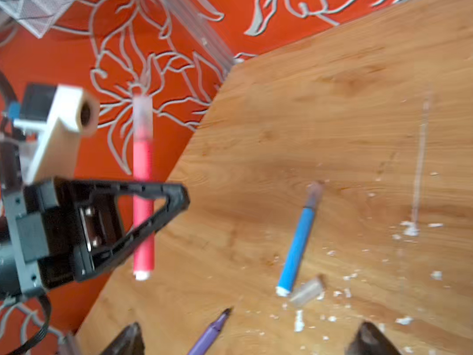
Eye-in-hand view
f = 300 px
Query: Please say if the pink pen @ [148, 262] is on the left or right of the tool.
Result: left
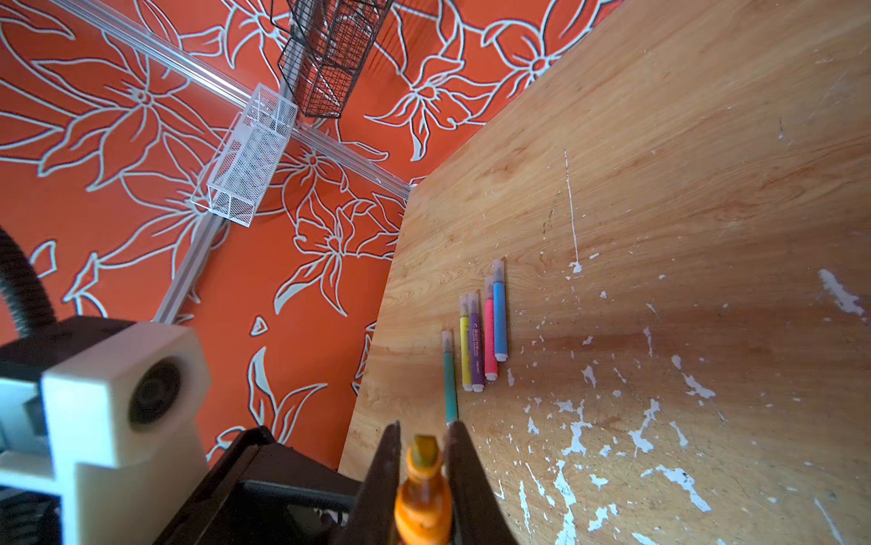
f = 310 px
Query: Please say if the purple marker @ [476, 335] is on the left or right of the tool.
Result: right
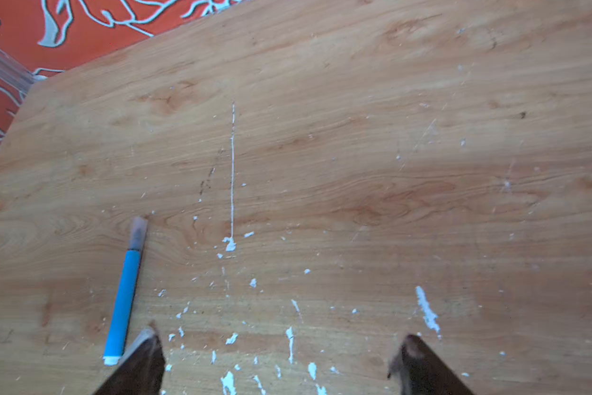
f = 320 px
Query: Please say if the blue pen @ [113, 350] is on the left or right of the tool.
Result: left
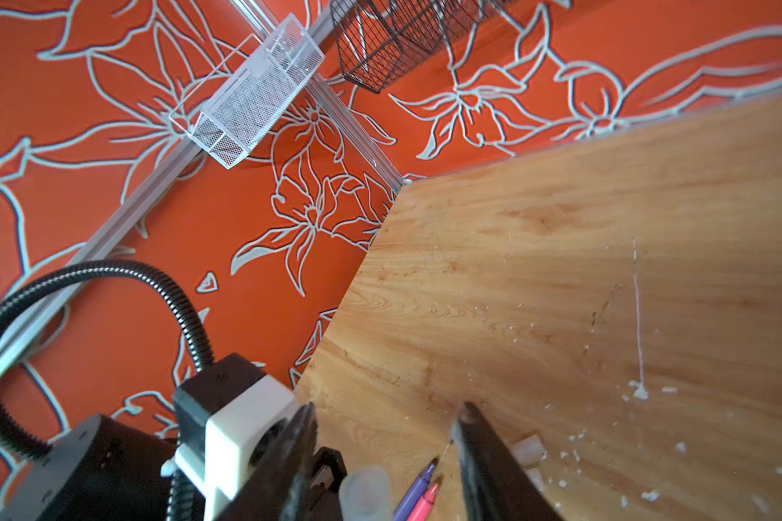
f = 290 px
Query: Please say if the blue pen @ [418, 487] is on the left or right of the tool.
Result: right
